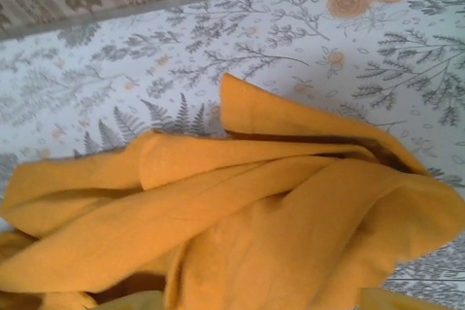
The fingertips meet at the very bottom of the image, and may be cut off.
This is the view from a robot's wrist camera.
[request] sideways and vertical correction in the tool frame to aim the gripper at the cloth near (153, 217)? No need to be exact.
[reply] 7 centimeters to the left and 6 centimeters down
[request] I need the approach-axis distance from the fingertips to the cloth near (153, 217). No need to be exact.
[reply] 14 centimeters
